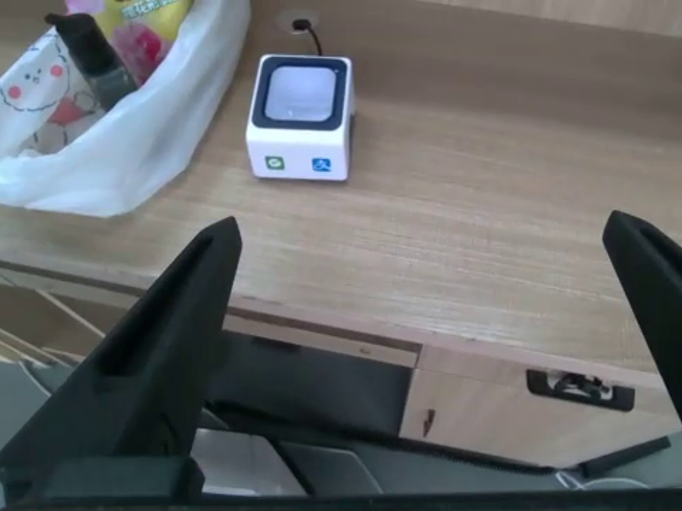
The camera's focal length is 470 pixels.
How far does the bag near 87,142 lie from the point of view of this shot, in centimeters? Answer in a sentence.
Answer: Relative to the camera, the bag near 87,142 sits at a depth of 39.4 cm.
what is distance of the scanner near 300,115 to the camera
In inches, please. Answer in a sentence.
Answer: The distance from the camera to the scanner near 300,115 is 17.1 in.
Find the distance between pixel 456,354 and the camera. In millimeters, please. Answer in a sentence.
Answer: Measured from the camera, pixel 456,354 is 441 mm away.
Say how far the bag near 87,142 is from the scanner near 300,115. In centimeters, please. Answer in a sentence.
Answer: The bag near 87,142 and the scanner near 300,115 are 17.7 cm apart.
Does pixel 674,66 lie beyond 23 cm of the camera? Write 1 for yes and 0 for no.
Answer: 1
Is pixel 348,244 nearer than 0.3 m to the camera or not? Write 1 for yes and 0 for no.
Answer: 0
